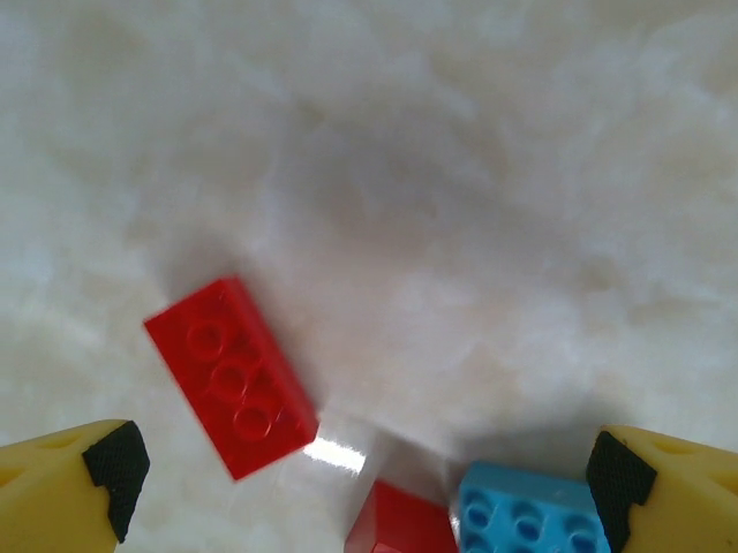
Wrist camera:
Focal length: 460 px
the move, not forward, that aims the claw at the blue brick at 531,519?
A) 5.3 cm right / 6.0 cm up B) 5.3 cm left / 6.0 cm up C) 5.3 cm left / 6.0 cm down D) 5.3 cm right / 6.0 cm down
=> D
